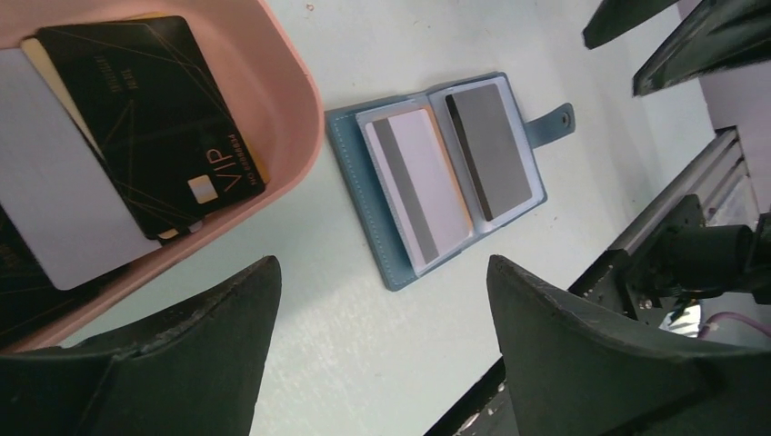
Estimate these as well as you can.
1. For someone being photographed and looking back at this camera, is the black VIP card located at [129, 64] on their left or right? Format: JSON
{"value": "right"}
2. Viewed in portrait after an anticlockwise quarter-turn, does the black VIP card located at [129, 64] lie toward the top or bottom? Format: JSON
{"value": "bottom"}
